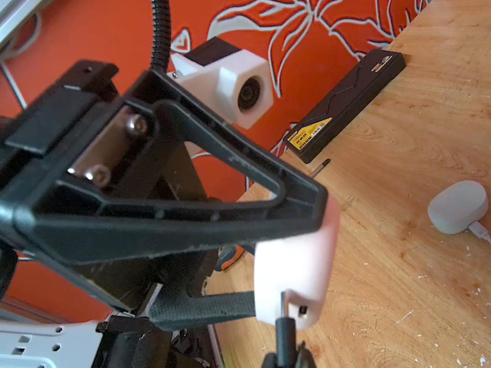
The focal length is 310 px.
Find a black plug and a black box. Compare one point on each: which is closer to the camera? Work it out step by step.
Black plug: pixel (284, 334), depth ≈ 8.7 cm
Black box: pixel (345, 107), depth ≈ 55.1 cm
Depths: 8.7 < 55.1
Closer: black plug
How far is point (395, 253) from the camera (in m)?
0.36
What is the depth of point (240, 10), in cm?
54.0
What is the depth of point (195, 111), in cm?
10.8
